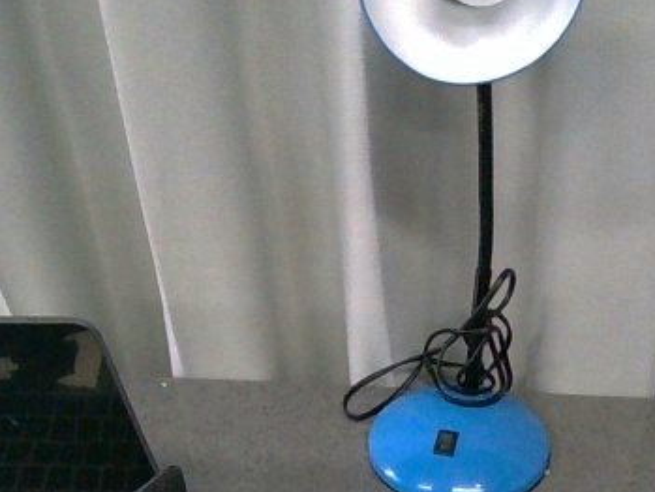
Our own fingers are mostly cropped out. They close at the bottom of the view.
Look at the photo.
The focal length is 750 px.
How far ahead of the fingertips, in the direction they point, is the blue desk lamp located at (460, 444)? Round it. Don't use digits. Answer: thirty-four centimetres
